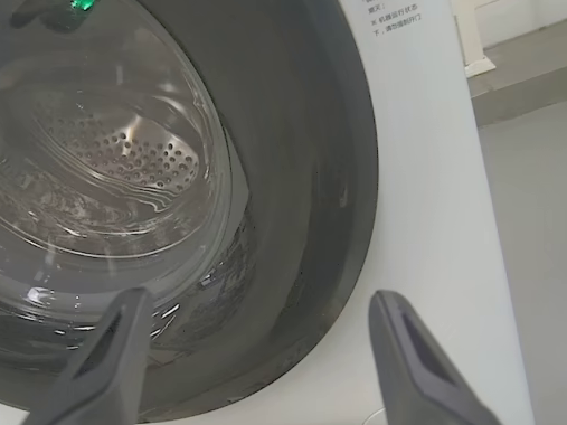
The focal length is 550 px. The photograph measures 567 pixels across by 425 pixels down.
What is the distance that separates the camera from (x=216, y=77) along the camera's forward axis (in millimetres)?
339

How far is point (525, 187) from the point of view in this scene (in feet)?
3.180

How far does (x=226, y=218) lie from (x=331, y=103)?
0.142m

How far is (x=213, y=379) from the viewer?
43.6 centimetres

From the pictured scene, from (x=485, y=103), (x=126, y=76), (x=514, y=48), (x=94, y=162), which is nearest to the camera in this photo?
(x=126, y=76)

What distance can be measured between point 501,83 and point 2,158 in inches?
40.57

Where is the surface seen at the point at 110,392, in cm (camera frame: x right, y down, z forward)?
(-2.7, 2.8, 8.1)

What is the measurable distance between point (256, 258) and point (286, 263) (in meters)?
0.025

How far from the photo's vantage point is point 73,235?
48.0 centimetres

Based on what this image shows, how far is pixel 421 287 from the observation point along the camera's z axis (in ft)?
1.450

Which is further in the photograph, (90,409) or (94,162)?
(94,162)

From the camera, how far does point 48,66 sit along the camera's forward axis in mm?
395

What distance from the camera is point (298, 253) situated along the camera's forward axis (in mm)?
377

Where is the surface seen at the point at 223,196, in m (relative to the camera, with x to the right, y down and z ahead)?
(-0.048, -0.012, 0.419)

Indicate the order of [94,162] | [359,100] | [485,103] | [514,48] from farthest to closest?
[514,48], [485,103], [94,162], [359,100]

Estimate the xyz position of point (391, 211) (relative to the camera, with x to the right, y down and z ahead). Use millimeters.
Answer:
(77, 0, 409)

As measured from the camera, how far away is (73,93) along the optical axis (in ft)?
1.339

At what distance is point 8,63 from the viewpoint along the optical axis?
393 mm

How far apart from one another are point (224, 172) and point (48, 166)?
0.157 metres

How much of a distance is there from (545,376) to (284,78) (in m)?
0.511

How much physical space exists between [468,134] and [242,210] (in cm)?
16.1

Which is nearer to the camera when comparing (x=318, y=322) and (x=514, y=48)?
(x=318, y=322)

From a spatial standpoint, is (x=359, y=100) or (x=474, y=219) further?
(x=474, y=219)
